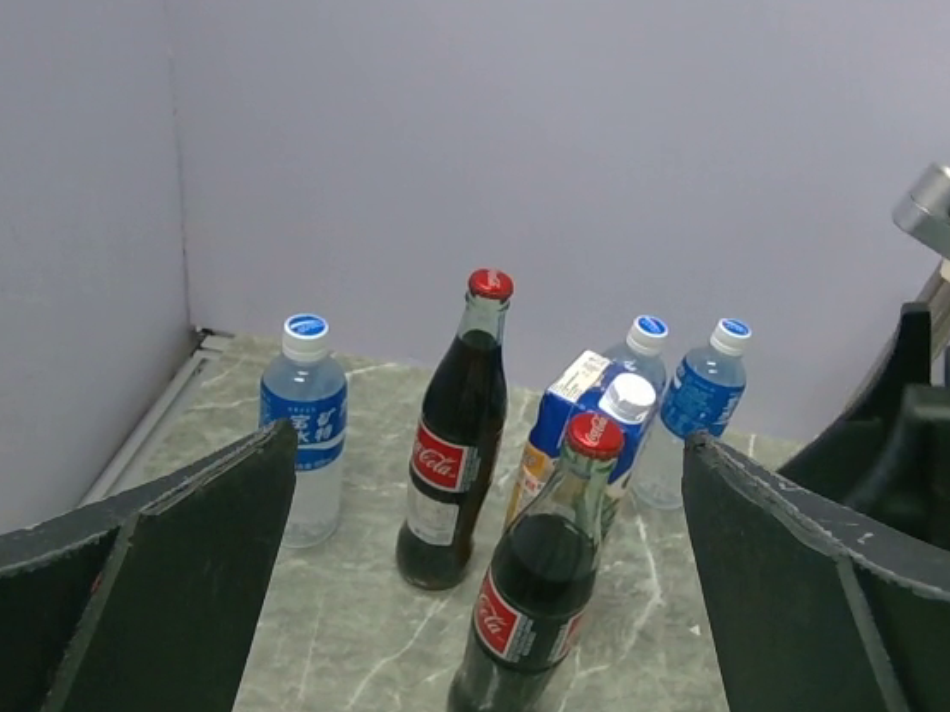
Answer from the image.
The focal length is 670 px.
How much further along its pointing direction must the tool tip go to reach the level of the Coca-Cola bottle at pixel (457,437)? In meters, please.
The Coca-Cola bottle at pixel (457,437): 0.169 meters.

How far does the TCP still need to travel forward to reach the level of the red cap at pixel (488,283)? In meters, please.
0.217 meters forward.

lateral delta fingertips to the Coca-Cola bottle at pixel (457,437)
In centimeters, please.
About 3.5 centimeters left.

